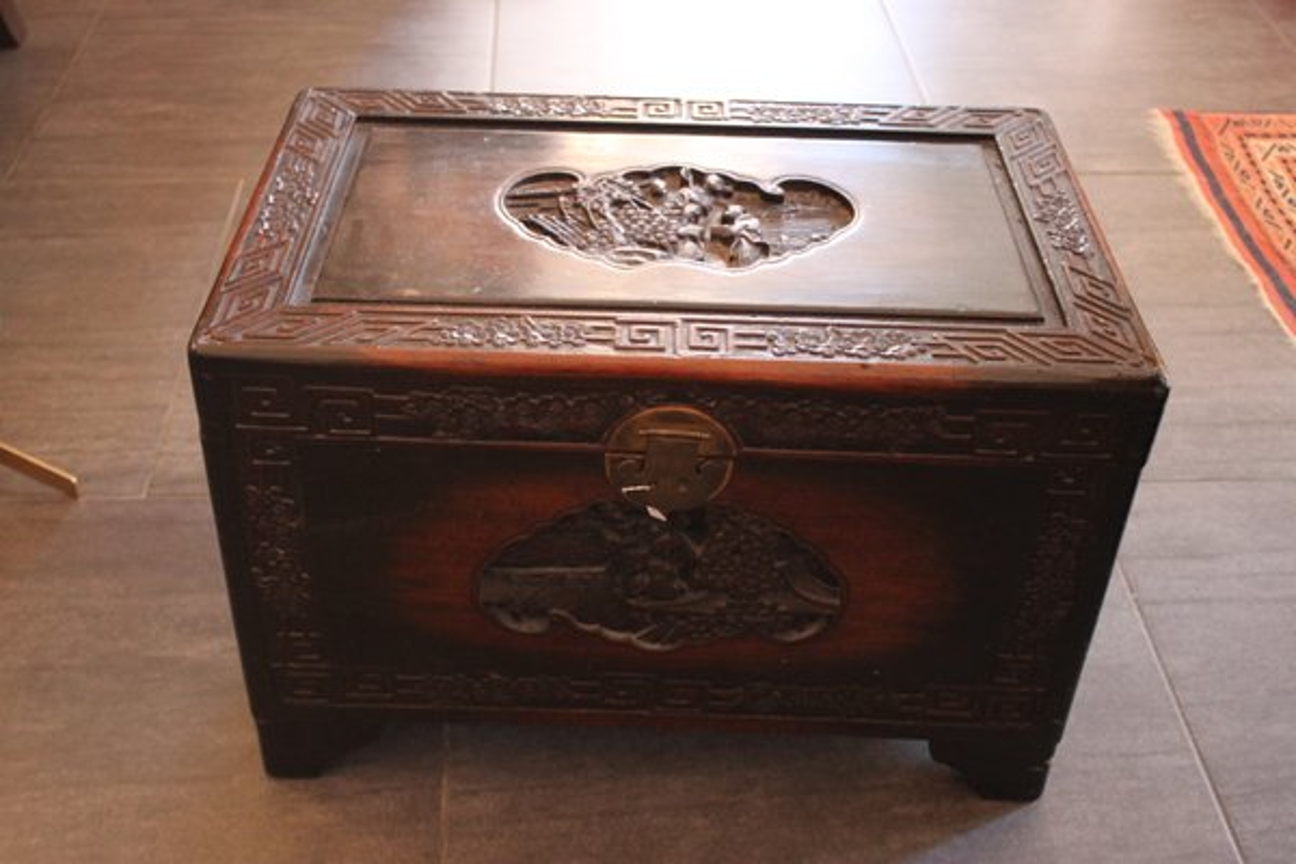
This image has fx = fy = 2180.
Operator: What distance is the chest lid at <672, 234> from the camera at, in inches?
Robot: 77.7 in or so.
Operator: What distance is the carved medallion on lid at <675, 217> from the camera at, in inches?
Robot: 78.8 in or so.
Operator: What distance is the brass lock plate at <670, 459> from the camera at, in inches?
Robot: 71.8 in or so.
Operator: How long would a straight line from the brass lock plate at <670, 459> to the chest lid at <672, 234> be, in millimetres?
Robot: Somewhere around 251 mm.
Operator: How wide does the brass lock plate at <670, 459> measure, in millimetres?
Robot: Approximately 109 mm.
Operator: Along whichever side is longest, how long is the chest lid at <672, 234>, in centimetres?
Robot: Roughly 77.7 cm at its longest.
